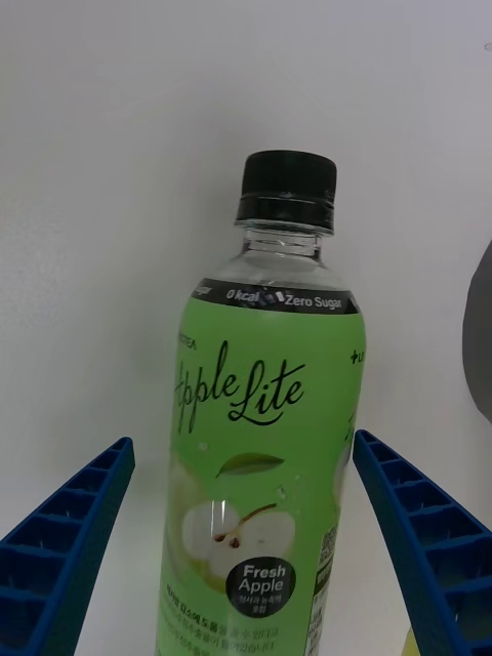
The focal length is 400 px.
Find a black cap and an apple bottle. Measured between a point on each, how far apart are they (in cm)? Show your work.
Black cap: pixel (287, 189), depth: about 11.9 cm
Apple bottle: pixel (261, 452), depth: about 11.4 cm
Offset across the image: about 7.7 cm
Depth offset = 11.9 - 11.4 = 0.5 cm
Straight-line distance = sqrt(offset across the image^2 + depth offset^2) = sqrt(7.7^2 + 0.5^2) = 7.7 cm
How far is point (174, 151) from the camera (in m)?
0.15
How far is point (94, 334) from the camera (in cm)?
15.0
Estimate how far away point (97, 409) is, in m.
0.15
